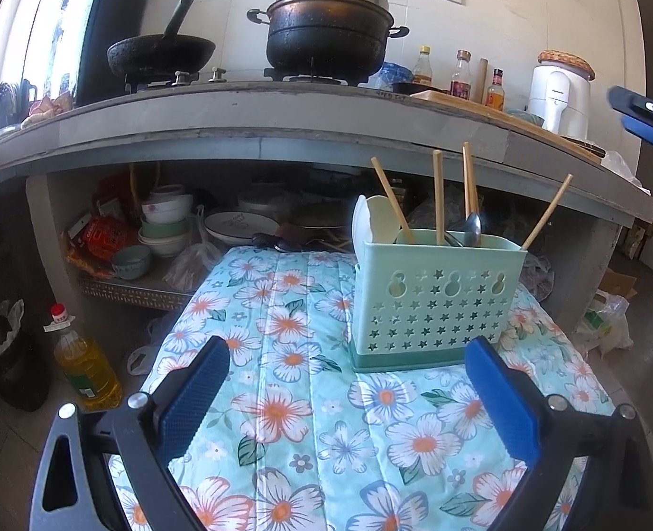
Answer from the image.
Query: Point x=318, y=314 — depth? Round it.
Result: 37 cm
Query: Depth estimate for point x=335, y=45, please. Round it.
Result: 44 cm
Query: Now find how far point x=160, y=236 is from point x=318, y=314. Round it.
Result: 53 cm
